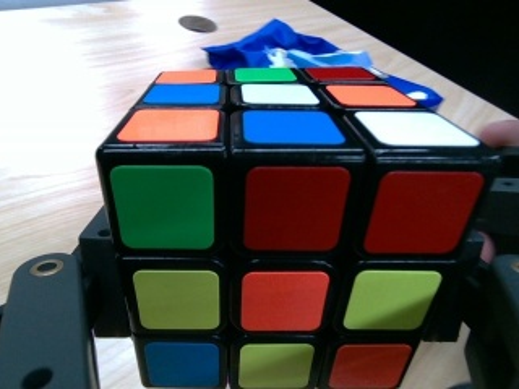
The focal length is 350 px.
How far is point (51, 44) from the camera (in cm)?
34.5
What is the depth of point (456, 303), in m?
0.076
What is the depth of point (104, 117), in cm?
28.6
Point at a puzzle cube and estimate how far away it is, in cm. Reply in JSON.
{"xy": [287, 243], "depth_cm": 6.3}
